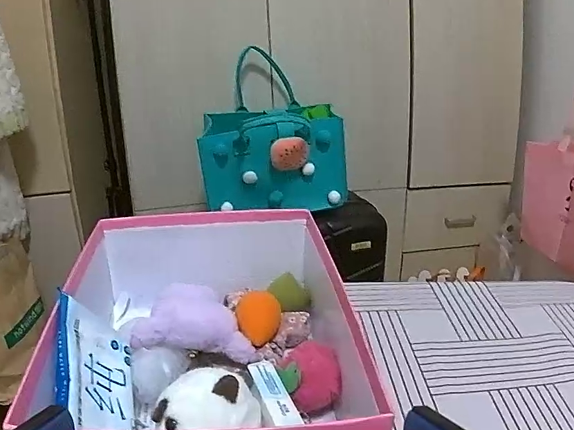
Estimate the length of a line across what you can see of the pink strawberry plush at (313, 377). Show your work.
Physical span ≈ 5.6 cm
Opposite edges: (298, 343), (329, 410)
Apparent span = √((329 - 298)² + (410 - 343)²) = 74 px
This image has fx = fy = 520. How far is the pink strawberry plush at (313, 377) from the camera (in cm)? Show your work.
Depth = focal length × physical span / apparent span = 520 × 5.6 / 74 = 39.4 cm
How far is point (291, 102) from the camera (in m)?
1.113
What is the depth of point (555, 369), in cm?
41.9
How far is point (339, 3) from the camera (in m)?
1.028
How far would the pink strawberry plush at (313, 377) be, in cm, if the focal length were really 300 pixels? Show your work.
Depth = focal length × physical span / apparent span = 300 × 5.6 / 74 = 22.7 cm
